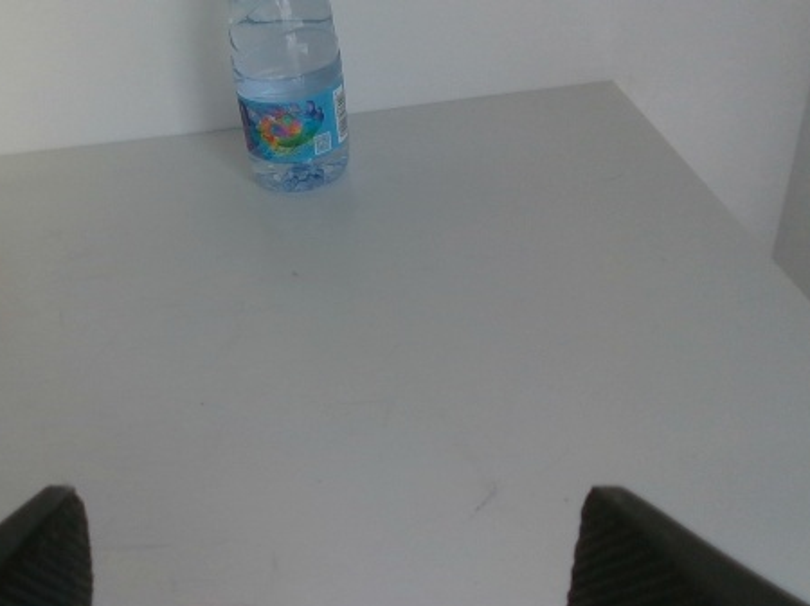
**Question:** Euclidean distance, fingertips → the bottle located at (x=283, y=36)?
**Answer:** ~15.7 in

